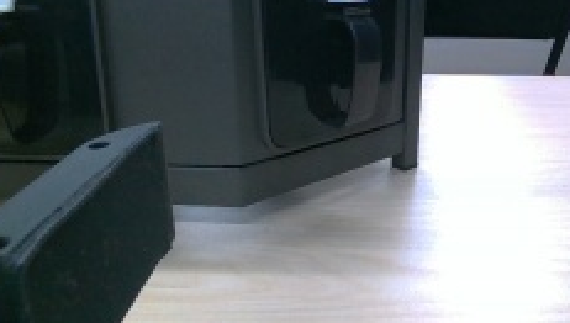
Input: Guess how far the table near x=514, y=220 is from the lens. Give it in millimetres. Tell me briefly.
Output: It's roughly 230 millimetres from the lens.
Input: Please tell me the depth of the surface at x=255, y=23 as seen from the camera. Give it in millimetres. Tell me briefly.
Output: That's 210 millimetres.
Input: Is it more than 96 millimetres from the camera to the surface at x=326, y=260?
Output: Yes.
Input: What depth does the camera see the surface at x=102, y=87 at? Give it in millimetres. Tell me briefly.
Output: Close to 227 millimetres.
